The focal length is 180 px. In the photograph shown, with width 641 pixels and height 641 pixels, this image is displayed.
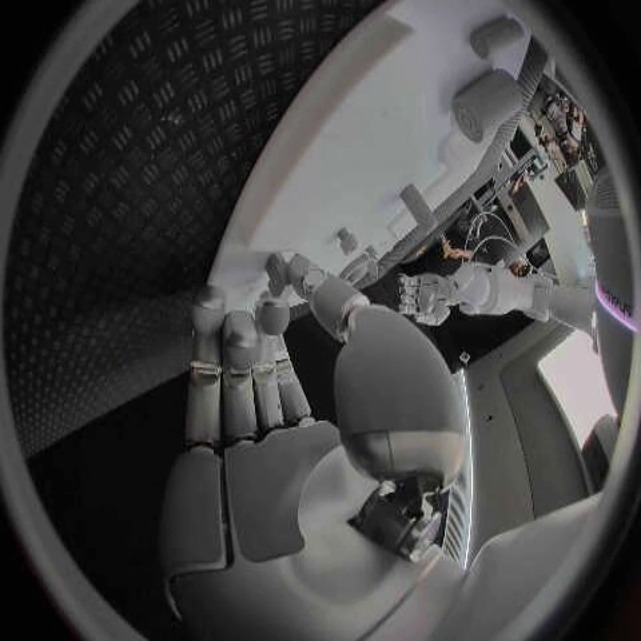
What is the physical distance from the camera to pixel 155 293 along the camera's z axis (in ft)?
0.27

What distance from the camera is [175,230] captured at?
0.07 meters

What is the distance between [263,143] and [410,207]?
0.418 feet

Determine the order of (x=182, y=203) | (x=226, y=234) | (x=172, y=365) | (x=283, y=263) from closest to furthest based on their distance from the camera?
(x=182, y=203) → (x=226, y=234) → (x=283, y=263) → (x=172, y=365)

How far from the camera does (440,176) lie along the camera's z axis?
6.86 inches

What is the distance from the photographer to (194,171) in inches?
2.14

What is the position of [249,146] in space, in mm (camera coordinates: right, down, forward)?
(-29, -61, 62)

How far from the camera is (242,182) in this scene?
7.4 centimetres

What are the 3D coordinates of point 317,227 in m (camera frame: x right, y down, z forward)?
(0.001, -0.047, 0.109)

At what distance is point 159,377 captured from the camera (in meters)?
0.15

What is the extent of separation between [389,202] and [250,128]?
126 mm

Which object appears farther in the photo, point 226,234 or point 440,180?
point 440,180

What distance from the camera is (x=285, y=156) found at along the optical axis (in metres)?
0.06

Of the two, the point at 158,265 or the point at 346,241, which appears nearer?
the point at 158,265

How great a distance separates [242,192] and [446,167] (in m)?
0.24

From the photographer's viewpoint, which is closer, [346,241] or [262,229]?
[262,229]

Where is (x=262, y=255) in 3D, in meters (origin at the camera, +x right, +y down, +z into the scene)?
(-0.036, -0.035, 0.117)

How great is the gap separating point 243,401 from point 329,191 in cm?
10.0

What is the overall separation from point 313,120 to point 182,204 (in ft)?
0.21

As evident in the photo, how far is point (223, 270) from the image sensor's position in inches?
4.18

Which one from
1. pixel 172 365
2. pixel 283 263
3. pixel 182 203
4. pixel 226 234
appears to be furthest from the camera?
pixel 172 365

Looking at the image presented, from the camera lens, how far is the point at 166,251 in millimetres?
72

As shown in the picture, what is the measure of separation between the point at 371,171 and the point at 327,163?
0.04 metres
